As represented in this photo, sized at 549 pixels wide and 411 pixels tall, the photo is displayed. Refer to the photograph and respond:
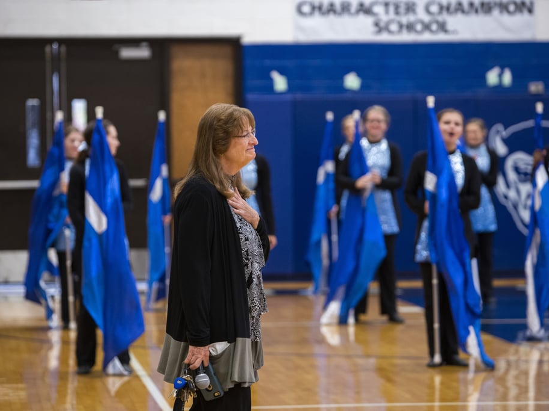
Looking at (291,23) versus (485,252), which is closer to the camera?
(485,252)

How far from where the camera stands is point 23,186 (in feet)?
78.2

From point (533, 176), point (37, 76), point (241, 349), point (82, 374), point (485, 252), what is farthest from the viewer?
point (37, 76)

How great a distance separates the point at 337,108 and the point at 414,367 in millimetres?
11239

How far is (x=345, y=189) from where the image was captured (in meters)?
19.4

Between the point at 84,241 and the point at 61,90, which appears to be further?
the point at 61,90

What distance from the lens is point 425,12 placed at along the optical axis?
2473 centimetres

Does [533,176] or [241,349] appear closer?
[241,349]

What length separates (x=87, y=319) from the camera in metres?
12.9

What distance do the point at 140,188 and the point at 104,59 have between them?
1.78m

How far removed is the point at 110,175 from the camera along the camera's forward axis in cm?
1313

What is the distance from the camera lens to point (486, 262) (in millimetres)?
20086

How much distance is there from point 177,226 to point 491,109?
17.9 m

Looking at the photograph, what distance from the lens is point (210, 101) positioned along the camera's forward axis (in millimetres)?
24497

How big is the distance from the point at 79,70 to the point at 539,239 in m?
9.99

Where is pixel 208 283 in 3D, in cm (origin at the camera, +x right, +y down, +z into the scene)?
(-24, 29, 666)

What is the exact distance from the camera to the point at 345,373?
12.7 meters

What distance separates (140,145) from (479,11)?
4.98 meters

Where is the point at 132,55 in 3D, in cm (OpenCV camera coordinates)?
(-190, -200, 2426)

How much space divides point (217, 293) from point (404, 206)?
57.4 feet

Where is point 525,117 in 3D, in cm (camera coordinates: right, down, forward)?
(336, -118, 2434)

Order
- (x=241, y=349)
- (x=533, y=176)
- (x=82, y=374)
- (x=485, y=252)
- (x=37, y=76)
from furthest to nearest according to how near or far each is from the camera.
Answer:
(x=37, y=76) > (x=485, y=252) > (x=533, y=176) > (x=82, y=374) > (x=241, y=349)

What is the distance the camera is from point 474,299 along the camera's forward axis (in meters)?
12.7
